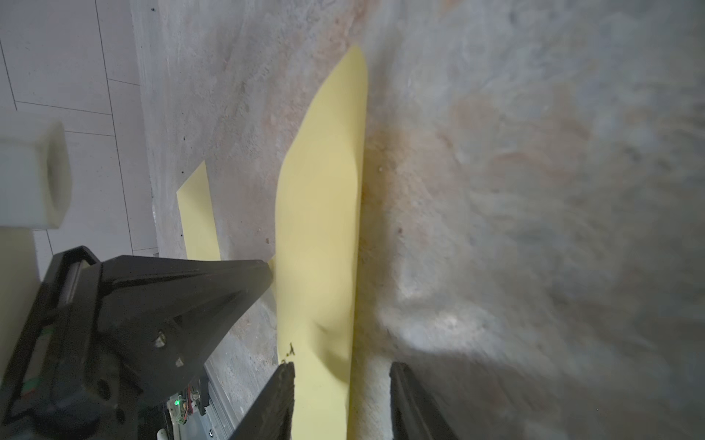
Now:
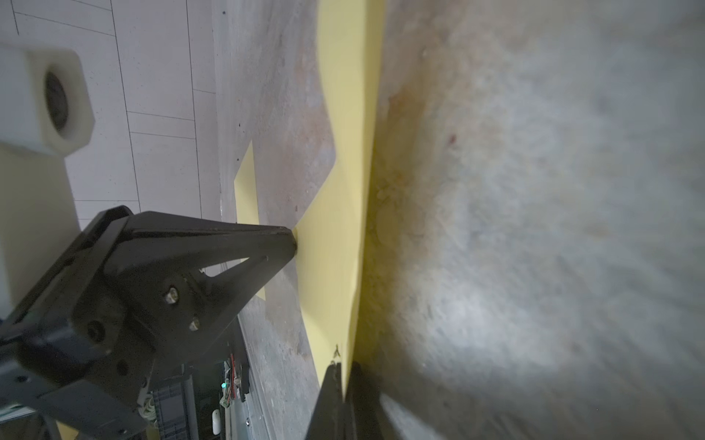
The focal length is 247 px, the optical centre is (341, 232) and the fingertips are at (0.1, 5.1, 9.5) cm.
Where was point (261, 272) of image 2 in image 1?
[241, 303]
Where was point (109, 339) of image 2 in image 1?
[114, 394]
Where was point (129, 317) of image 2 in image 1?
[121, 367]
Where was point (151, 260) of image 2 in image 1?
[146, 309]
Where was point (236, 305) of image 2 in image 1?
[219, 336]
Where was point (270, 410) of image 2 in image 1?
[239, 417]
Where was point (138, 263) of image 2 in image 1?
[131, 316]
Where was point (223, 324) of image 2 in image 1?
[206, 355]
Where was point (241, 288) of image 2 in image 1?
[222, 319]
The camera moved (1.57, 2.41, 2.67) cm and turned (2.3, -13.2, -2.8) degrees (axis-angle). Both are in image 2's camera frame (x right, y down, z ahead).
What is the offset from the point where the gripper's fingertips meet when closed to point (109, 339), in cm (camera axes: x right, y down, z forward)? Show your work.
Match in image 1: (114, 394)
Lens distortion: small
Corrected for the turn = (114, 394) rotated by (-2.3, 13.2, 2.8) degrees = (192, 372)
Shift in x = 192 − 109 = 83 px
Pixels from centre = 192 − 341 = -149 px
Depth = (focal length × move right − pixels from centre × move ahead) / shift = (247 × 1.57 − (-149) × 2.67) / 83 = (387.79 − (-397.83)) / 83 = 785.62 / 83 = 9.5 cm
Right of the camera ≈ -8.9 cm
Down from the camera ≈ 3.8 cm
Offset = (right, down, depth) − fingertips = (-8.9, 3.8, 9.5) − (0.1, 5.1, 9.5) = (-9.0, -1.3, 0.0) cm
If I closed now, would that point be between the fingertips? no
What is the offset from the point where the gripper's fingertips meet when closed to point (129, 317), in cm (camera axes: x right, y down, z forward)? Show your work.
Match in image 1: (121, 367)
Lens distortion: small
Corrected for the turn = (121, 367) rotated by (-2.3, 13.2, 2.8) degrees = (199, 350)
Shift in x = 199 − 129 = 70 px
Pixels from centre = 199 − 341 = -142 px
Depth = (focal length × move right − pixels from centre × move ahead) / shift = (247 × 1.57 − (-142) × 2.67) / 70 = (387.79 − (-379.14)) / 70 = 766.93 / 70 = 11.0 cm
Right of the camera ≈ -9.5 cm
Down from the camera ≈ 3.5 cm
Offset = (right, down, depth) − fingertips = (-9.5, 3.5, 11.0) − (0.1, 5.1, 9.5) = (-9.6, -1.6, 1.5) cm
If I closed now, would that point be between the fingertips? no
